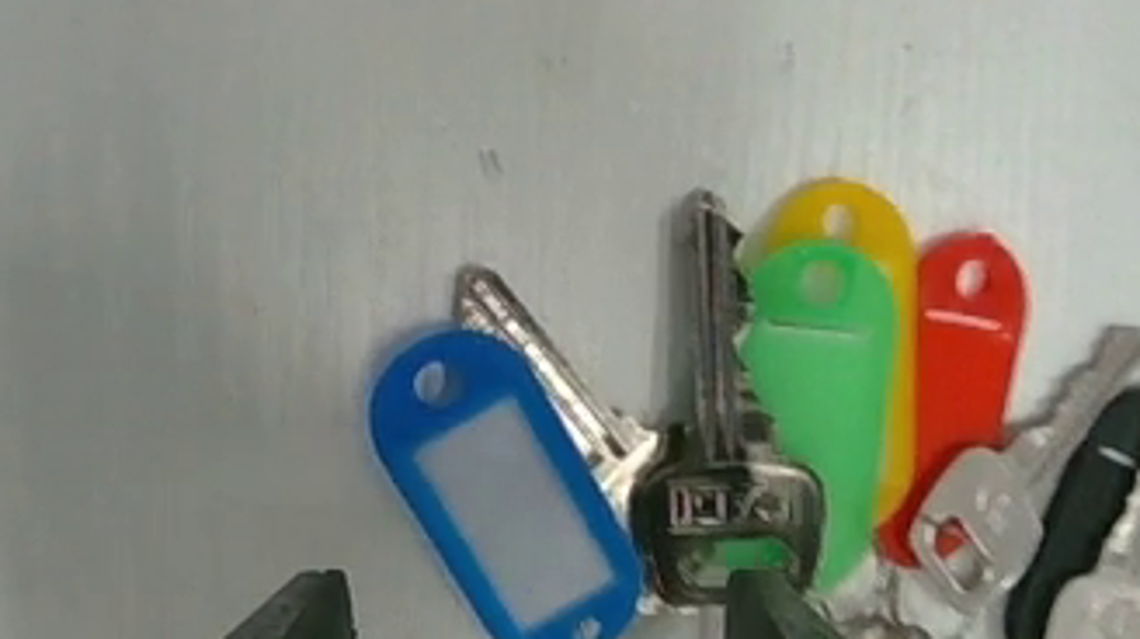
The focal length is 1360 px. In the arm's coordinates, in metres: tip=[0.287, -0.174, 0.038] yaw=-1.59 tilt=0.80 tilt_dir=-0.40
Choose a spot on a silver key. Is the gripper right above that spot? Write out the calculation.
Silver key: pixel (992, 494)
Going straight down, the gripper lands at: (461, 547)
Gap right in the picture ≈ 0.083 m
Gap up in the picture ≈ 0.001 m
Picture right, in the arm's axes = (cos(yaw), sin(yaw)) = (cos(-1.59), sin(-1.59)) = (-0.019, -1.000)
Picture up, in the arm's axes = (-sin(yaw), cos(yaw)) = (1.000, -0.019)
Move = gap right × picture right + gap up × picture up = 0.083 × (-0.019, -1.000) + 0.001 × (1.000, -0.019) = (-0.001, -0.083) m
Target = tip + move = (0.287, -0.174) + (-0.001, -0.083) = (0.286, -0.257) m
Length of the move = √((-0.001)² + (-0.083)²) = 0.083 m
Lined up (within 0.02 m)? 0.083 ≥ 0.02, so no
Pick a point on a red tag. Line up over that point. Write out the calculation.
Red tag: pixel (967, 272)
Going straight down, the gripper lands at: (461, 547)
Gap right in the picture ≈ 0.076 m
Gap up in the picture ≈ 0.033 m
Picture right, in the arm's axes = (cos(yaw), sin(yaw)) = (cos(-1.59), sin(-1.59)) = (-0.019, -1.000)
Picture up, in the arm's axes = (-sin(yaw), cos(yaw)) = (1.000, -0.019)
Move = gap right × picture right + gap up × picture up = 0.076 × (-0.019, -1.000) + 0.033 × (1.000, -0.019) = (0.032, -0.077) m
Target = tip + move = (0.287, -0.174) + (0.032, -0.077) = (0.319, -0.251) m
Length of the move = √(0.032² + (-0.077)²) = 0.083 m
Lined up before the move (within 0.02 m)? 0.083 ≥ 0.02, so no
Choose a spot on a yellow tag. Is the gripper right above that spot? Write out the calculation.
Yellow tag: pixel (835, 210)
Going straight down, the gripper lands at: (461, 547)
Gap right in the picture ≈ 0.052 m
Gap up in the picture ≈ 0.042 m
Picture right, in the arm's axes = (cos(yaw), sin(yaw)) = (cos(-1.59), sin(-1.59)) = (-0.019, -1.000)
Picture up, in the arm's axes = (-sin(yaw), cos(yaw)) = (1.000, -0.019)
Move = gap right × picture right + gap up × picture up = 0.052 × (-0.019, -1.000) + 0.042 × (1.000, -0.019) = (0.041, -0.053) m
Target = tip + move = (0.287, -0.174) + (0.041, -0.053) = (0.328, -0.227) m
Length of the move = √(0.041² + (-0.053)²) = 0.067 m
Lined up (within 0.02 m)? 0.067 ≥ 0.02, so no
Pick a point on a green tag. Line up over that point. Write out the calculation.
Green tag: pixel (821, 342)
Going straight down, the gripper lands at: (461, 547)
Gap right in the picture ≈ 0.048 m
Gap up in the picture ≈ 0.025 m
Picture right, in the arm's axes = (cos(yaw), sin(yaw)) = (cos(-1.59), sin(-1.59)) = (-0.019, -1.000)
Picture up, in the arm's axes = (-sin(yaw), cos(yaw)) = (1.000, -0.019)
Move = gap right × picture right + gap up × picture up = 0.048 × (-0.019, -1.000) + 0.025 × (1.000, -0.019) = (0.024, -0.048) m
Target = tip + move = (0.287, -0.174) + (0.024, -0.048) = (0.311, -0.222) m
Length of the move = √(0.024² + (-0.048)²) = 0.054 m
Lined up before the move (within 0.02 m)? 0.054 ≥ 0.02, so no
